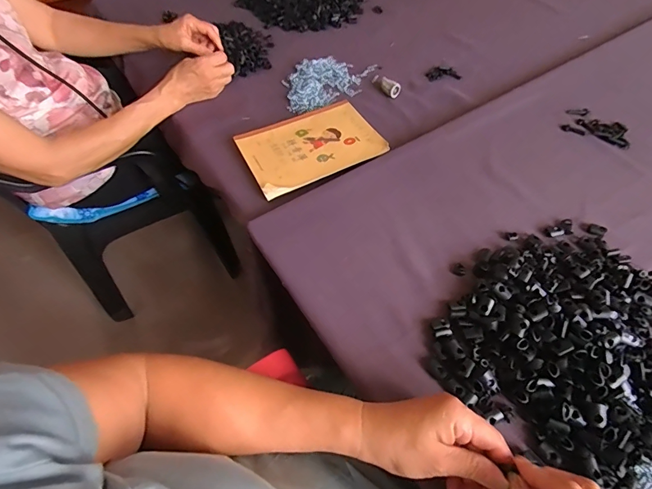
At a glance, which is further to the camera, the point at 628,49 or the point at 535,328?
the point at 628,49

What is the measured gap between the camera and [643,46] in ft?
2.501

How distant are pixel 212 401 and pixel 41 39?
0.794 metres

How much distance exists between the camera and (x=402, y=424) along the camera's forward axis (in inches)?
12.21

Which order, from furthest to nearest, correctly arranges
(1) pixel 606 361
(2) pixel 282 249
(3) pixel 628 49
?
(3) pixel 628 49 > (2) pixel 282 249 > (1) pixel 606 361

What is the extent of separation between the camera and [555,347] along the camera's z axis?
0.377m

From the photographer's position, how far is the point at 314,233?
19.53 inches

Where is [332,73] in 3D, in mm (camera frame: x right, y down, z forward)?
(14, -334, 753)

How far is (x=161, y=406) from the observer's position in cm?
32.0

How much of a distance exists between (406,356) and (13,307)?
80.54 inches

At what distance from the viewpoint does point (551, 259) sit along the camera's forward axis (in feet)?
1.497

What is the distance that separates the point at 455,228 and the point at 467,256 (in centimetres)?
4.9

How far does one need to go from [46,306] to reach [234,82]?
1744mm

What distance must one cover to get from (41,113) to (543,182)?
81.2cm

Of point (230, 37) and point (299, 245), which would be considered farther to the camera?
point (230, 37)

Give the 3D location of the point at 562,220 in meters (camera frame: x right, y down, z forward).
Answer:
(0.316, -0.033, 0.500)

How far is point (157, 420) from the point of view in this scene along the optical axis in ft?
1.045

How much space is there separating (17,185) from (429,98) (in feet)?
2.308

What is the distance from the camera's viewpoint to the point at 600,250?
0.464 meters

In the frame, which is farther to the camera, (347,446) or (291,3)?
(291,3)

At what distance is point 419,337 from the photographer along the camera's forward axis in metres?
0.416

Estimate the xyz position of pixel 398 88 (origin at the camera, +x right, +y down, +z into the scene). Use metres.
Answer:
(0.133, -0.286, 0.701)

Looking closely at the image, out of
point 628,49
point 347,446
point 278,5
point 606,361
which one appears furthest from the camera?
point 278,5
